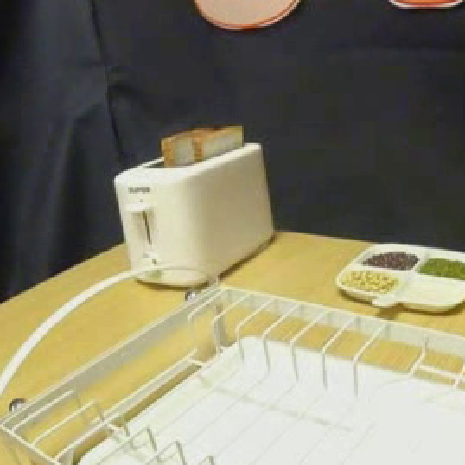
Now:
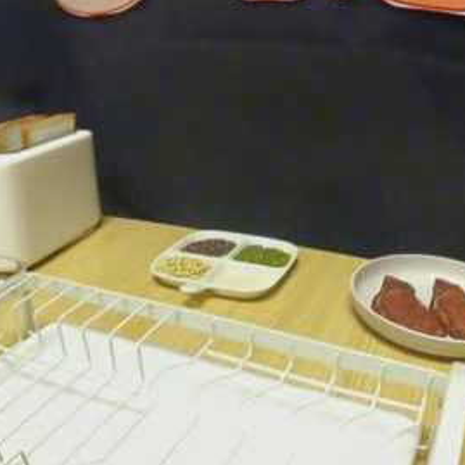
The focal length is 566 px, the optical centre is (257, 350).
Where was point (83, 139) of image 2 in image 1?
[254, 151]
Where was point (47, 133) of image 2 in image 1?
[218, 146]
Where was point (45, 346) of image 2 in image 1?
[245, 361]
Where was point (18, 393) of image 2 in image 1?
[221, 410]
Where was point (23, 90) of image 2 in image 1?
[174, 105]
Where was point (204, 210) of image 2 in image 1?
[378, 223]
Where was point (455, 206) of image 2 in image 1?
out of view
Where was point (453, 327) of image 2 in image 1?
out of view
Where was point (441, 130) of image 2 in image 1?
out of view
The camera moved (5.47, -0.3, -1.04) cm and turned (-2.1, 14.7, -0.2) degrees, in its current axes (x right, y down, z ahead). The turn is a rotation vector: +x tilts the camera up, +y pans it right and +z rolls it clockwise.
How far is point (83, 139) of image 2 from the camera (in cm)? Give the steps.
In image 1: (254, 151)
Lens distortion: too large to triangulate
Depth: about 65.4 cm
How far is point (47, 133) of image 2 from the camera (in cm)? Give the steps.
In image 1: (218, 146)
Lens distortion: too large to triangulate
Depth: about 61.2 cm
